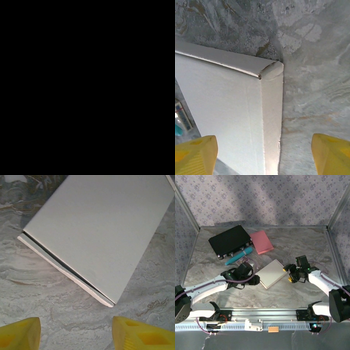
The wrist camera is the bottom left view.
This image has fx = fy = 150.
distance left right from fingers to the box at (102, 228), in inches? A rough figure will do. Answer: Looks like 1 in to the right.
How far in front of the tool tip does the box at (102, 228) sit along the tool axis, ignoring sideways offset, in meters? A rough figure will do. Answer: Looks like 0.10 m.
